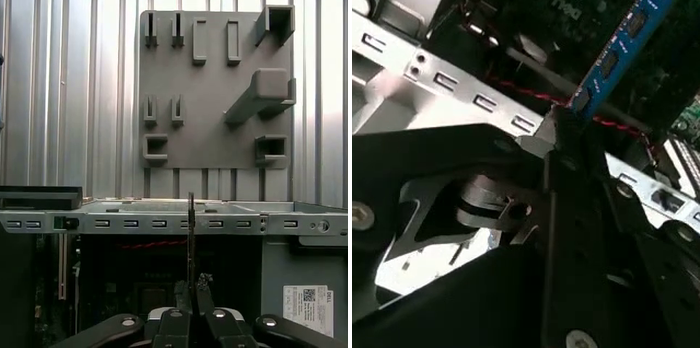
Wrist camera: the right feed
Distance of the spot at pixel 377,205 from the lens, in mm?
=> Approximately 82 millimeters.
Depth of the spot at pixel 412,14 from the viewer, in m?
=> Approximately 0.211 meters.
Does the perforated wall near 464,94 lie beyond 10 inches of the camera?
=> No.
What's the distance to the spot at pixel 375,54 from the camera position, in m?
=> Approximately 0.210 meters.
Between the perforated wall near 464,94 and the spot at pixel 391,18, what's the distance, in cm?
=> Approximately 5.0 centimeters.
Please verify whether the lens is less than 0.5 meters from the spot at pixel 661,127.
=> Yes.
